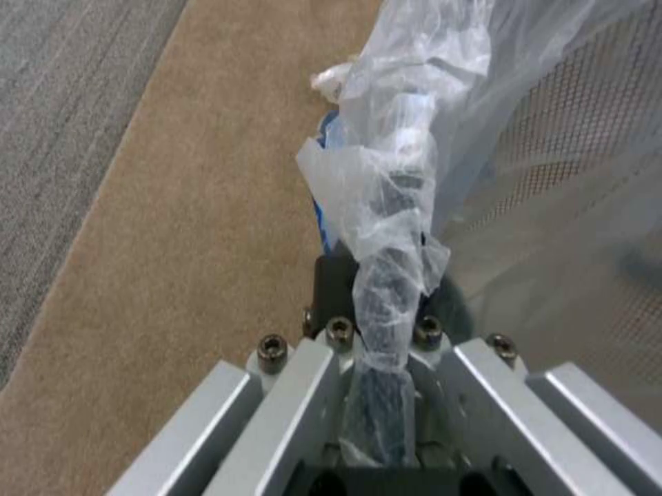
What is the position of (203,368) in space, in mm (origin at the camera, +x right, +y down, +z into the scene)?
(-162, 113, 424)

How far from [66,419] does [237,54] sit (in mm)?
544

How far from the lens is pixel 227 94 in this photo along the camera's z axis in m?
0.62

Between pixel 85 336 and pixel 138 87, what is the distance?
357 millimetres

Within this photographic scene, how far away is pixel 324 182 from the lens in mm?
136

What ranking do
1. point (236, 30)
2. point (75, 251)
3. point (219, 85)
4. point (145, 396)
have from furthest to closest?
1. point (236, 30)
2. point (219, 85)
3. point (75, 251)
4. point (145, 396)

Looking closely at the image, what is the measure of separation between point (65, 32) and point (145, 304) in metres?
0.49

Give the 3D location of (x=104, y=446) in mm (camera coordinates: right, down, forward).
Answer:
(-256, 167, 375)

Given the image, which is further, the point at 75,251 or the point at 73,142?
the point at 73,142

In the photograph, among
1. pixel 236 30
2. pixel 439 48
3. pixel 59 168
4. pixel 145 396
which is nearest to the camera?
pixel 439 48

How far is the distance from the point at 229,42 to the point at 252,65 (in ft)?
0.23

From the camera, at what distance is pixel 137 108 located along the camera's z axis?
580mm

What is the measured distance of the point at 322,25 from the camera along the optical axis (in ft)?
2.48

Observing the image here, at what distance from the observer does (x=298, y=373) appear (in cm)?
8.4

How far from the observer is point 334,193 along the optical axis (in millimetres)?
131

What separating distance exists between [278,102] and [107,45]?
0.34 metres

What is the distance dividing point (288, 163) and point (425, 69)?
1.538 ft

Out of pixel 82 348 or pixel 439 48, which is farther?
pixel 82 348

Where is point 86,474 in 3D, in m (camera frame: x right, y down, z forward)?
(-0.267, 0.184, 0.362)

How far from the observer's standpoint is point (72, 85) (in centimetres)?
58.5

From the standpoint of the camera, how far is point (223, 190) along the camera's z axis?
53.7 cm

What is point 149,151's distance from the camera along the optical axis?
545mm

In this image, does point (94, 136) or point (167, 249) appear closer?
point (167, 249)
